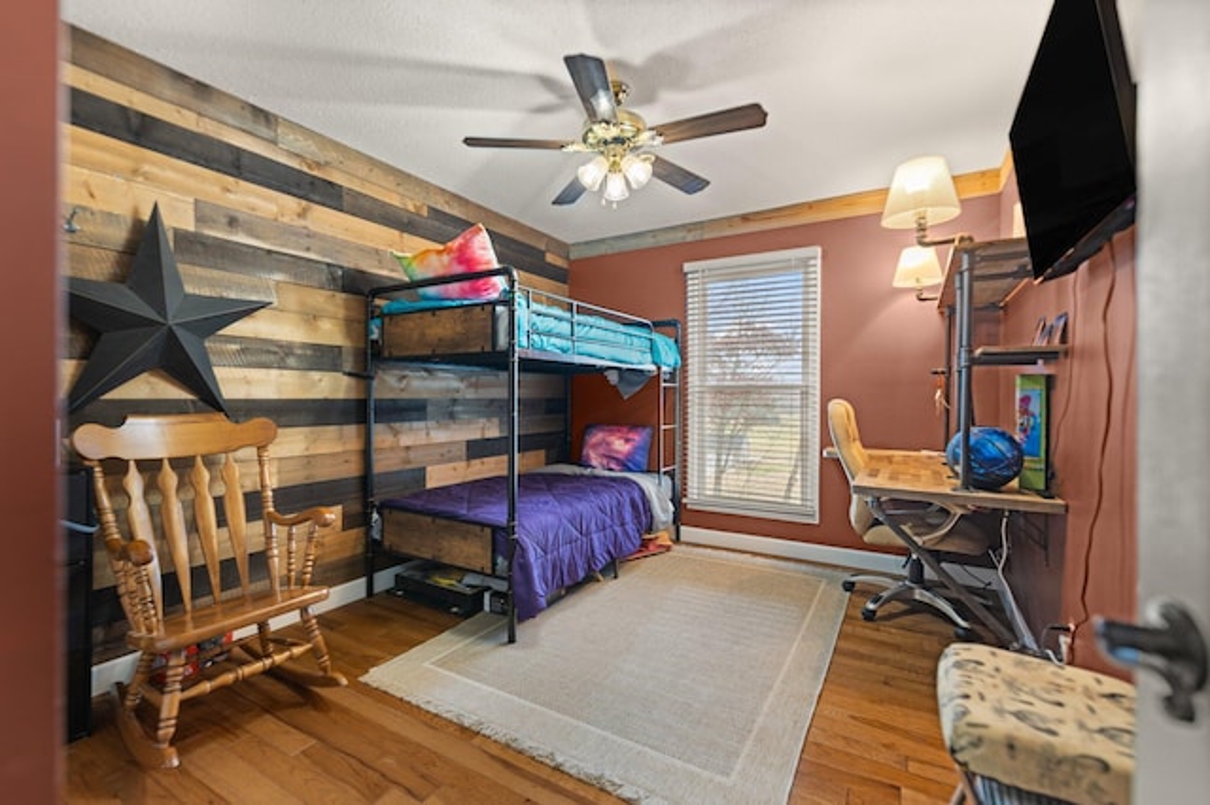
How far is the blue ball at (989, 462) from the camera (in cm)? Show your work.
Opposite edges: (945, 457), (1024, 457)
Physical size ≈ 28.0 cm
Size in the image = 1024 - 945 = 79 px
Focal length ≈ 500 px
Distance from the camera = focal length × physical size / size in the image = 500 × 28.0 / 79 = 177.2 cm
